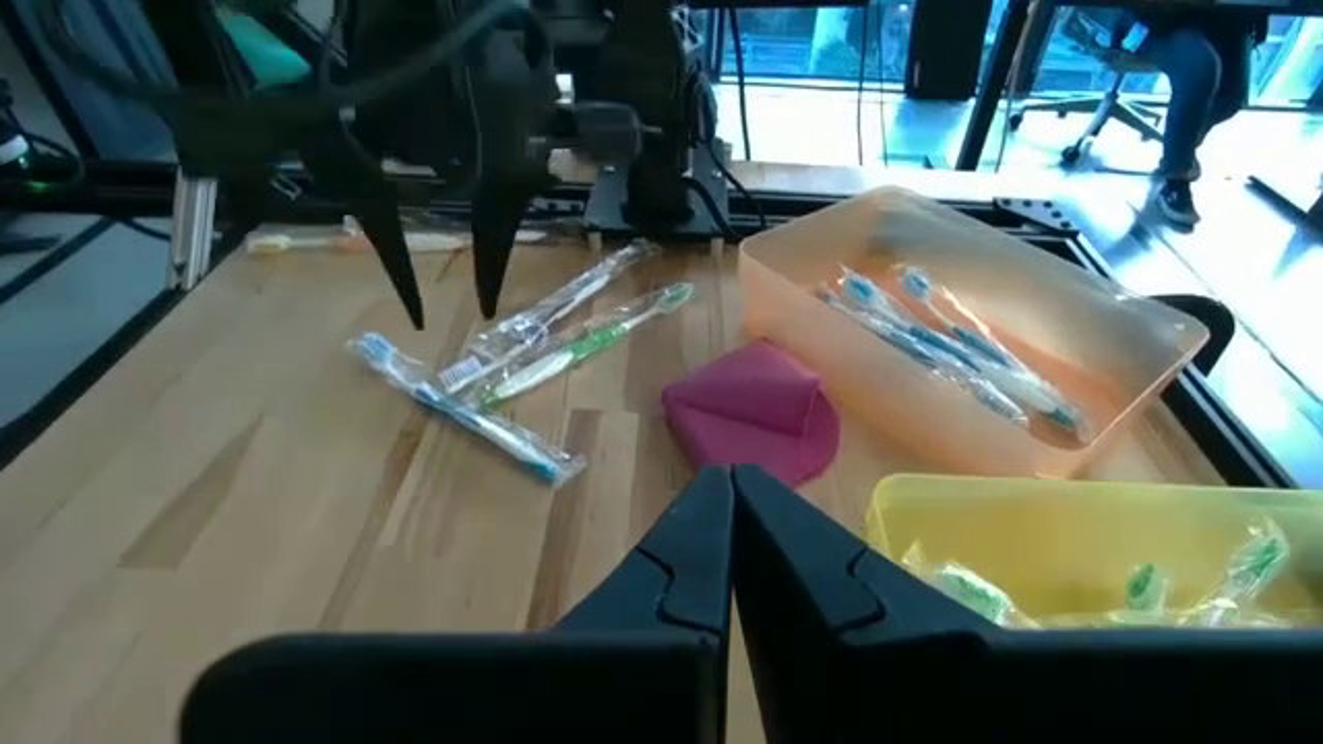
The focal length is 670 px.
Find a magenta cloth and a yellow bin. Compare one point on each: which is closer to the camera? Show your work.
Magenta cloth: at (751, 414), depth ~ 41.4 cm
Yellow bin: at (1055, 538), depth ~ 32.3 cm
Comparison: 32.3 < 41.4
Closer to the camera: yellow bin
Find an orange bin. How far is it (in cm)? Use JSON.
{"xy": [1100, 337], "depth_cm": 47.0}
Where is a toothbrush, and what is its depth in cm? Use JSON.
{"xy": [540, 370], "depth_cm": 45.7}
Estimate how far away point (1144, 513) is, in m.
0.317
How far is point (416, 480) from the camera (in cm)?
38.2
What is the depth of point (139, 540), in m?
0.344
